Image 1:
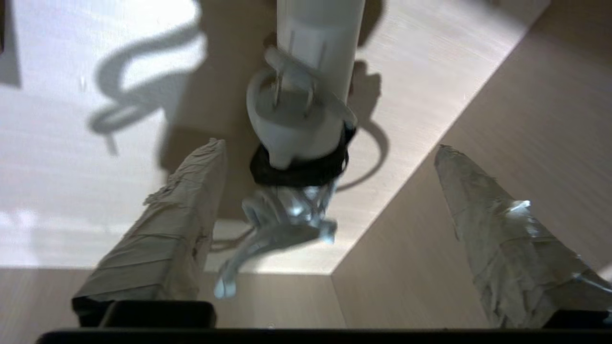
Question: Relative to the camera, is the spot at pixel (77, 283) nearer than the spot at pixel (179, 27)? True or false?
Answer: false

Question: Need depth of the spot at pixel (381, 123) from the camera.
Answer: roughly 209 millimetres

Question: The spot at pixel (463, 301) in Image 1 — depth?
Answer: roughly 188 millimetres

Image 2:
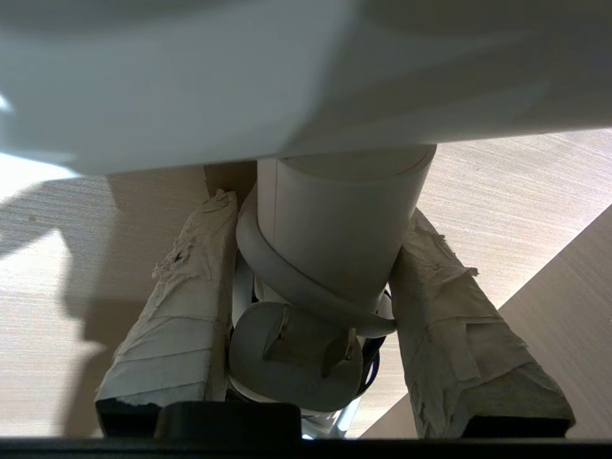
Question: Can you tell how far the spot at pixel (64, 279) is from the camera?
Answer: roughly 122 millimetres

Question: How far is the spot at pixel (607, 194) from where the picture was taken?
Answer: roughly 166 millimetres

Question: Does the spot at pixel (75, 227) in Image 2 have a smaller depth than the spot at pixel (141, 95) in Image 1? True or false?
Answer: true

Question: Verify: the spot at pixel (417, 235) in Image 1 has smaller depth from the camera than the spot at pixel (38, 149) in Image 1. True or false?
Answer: false

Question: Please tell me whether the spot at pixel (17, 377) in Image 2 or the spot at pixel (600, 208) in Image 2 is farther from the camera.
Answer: the spot at pixel (600, 208) in Image 2

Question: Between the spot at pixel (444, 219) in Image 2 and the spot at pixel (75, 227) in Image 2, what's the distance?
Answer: roughly 122 millimetres

